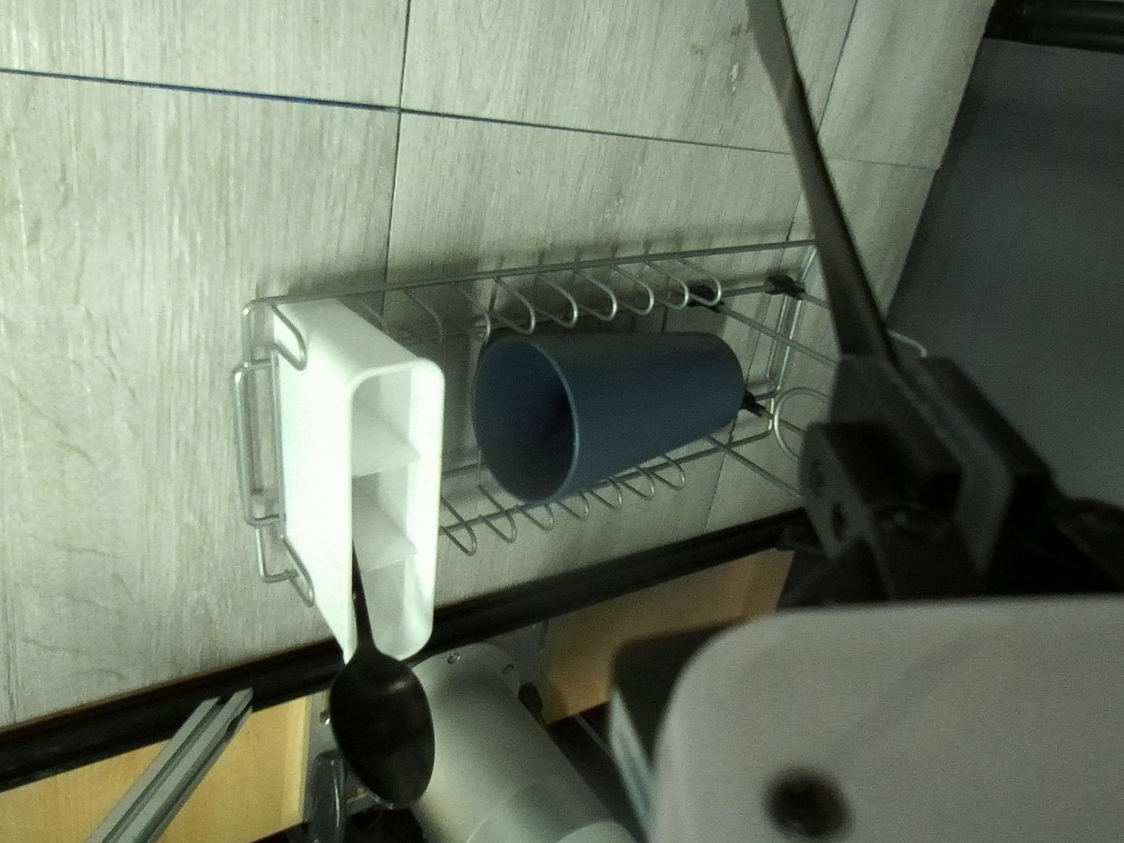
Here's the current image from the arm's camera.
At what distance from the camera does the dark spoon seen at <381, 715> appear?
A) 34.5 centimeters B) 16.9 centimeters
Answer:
A
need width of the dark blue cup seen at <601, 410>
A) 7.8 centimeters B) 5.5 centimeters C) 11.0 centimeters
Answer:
A
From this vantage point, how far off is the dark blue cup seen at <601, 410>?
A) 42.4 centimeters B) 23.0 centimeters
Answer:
A
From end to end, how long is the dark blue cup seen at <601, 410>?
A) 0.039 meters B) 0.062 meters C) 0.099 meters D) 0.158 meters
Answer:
D
